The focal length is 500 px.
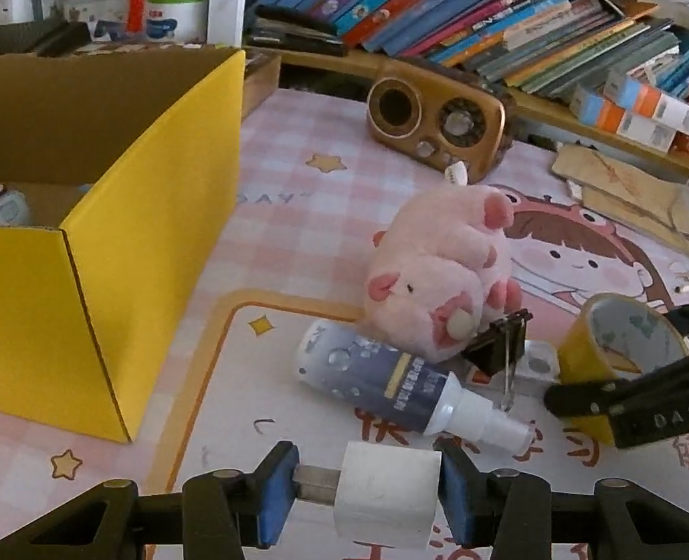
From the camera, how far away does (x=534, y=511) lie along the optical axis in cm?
7.8

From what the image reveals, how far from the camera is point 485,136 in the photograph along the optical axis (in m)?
0.403

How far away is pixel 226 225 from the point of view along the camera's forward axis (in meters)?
0.336

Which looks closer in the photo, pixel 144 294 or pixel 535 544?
pixel 535 544

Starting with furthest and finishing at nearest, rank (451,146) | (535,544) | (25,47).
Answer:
1. (25,47)
2. (451,146)
3. (535,544)

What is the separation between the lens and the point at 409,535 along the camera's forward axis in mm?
113

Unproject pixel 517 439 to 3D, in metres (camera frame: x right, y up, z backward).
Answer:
(0.079, -0.072, -0.211)

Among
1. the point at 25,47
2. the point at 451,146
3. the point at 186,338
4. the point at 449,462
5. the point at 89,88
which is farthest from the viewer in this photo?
the point at 25,47

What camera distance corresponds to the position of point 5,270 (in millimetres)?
136

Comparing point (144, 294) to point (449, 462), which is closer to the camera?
point (449, 462)

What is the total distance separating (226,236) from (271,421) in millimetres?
147

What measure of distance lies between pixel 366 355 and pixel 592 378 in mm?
118

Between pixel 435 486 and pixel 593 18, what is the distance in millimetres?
640

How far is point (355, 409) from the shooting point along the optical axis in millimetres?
235

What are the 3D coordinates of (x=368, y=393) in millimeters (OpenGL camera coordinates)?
(11, -50, -217)

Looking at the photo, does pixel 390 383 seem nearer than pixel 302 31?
Yes

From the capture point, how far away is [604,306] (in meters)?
0.269

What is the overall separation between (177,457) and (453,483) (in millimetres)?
140

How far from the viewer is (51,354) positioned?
0.163 metres

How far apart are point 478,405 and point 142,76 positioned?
285 mm

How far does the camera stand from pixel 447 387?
0.699ft

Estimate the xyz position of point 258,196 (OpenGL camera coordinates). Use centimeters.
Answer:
(-6.5, 6.3, -37.0)
